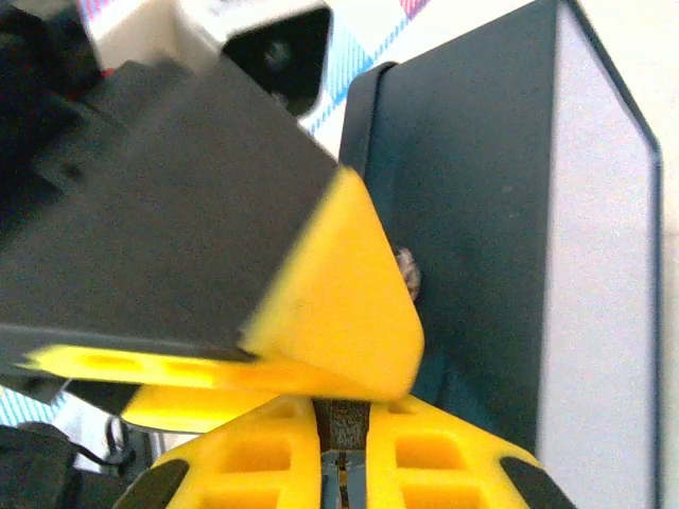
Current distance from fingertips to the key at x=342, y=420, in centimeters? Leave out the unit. 1.3
